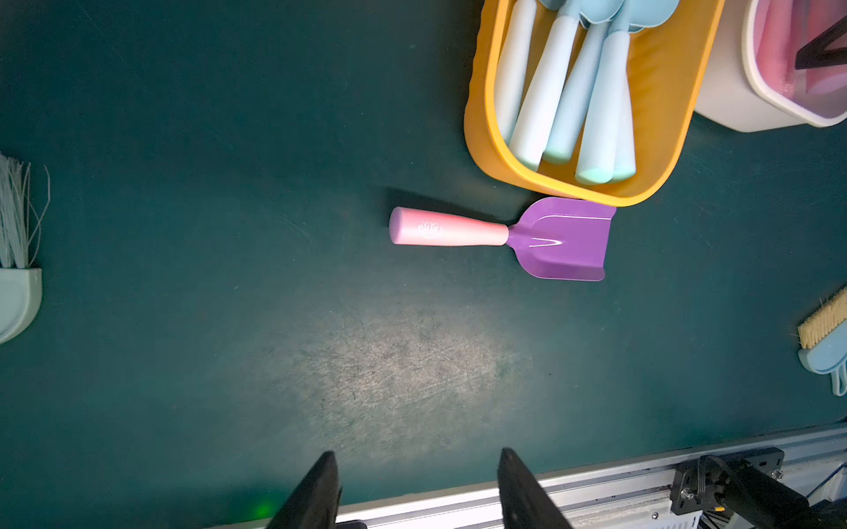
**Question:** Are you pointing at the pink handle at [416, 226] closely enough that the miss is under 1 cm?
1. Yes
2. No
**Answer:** 2

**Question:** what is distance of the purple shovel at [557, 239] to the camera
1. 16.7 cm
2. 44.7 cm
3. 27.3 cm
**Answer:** 3

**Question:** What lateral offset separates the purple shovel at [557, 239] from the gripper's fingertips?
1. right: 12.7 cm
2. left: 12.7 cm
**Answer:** 1

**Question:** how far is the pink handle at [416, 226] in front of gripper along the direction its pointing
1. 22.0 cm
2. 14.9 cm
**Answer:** 2

